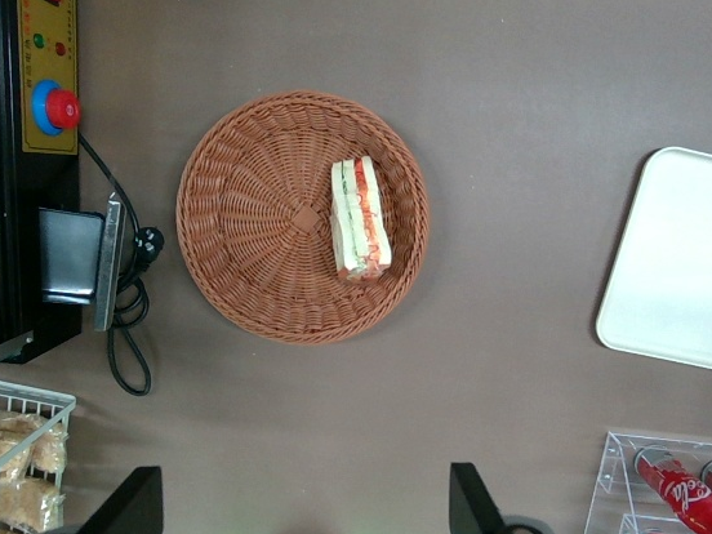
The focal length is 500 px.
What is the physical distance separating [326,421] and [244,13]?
522mm

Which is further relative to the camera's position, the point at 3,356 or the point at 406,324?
the point at 406,324

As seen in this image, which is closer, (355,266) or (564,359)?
(355,266)

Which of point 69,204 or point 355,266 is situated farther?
point 69,204

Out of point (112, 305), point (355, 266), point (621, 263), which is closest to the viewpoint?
point (355, 266)

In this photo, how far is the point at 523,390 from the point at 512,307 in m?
0.116

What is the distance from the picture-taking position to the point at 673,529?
0.684m

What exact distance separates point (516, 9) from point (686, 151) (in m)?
0.269

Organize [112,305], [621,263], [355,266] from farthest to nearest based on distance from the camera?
[621,263] > [112,305] > [355,266]

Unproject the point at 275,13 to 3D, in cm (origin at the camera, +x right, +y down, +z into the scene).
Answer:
(-9.4, -29.7, 59.0)

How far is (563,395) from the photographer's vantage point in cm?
66.0

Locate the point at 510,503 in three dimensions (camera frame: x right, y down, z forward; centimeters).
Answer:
(21.8, 33.4, 69.1)

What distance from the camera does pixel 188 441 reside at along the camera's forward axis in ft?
2.274

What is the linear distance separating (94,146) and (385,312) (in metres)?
0.410

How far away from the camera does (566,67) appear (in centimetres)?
58.6

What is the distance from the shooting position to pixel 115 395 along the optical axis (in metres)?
0.685

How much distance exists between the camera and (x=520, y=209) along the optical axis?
0.618m

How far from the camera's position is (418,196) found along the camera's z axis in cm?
56.7

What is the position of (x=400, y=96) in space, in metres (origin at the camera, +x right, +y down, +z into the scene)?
(0.054, -0.205, 0.600)

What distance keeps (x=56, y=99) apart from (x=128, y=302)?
0.252 meters

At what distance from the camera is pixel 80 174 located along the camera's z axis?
24.88 inches

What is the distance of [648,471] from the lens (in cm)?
64.9

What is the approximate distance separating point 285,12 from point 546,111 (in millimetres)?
331
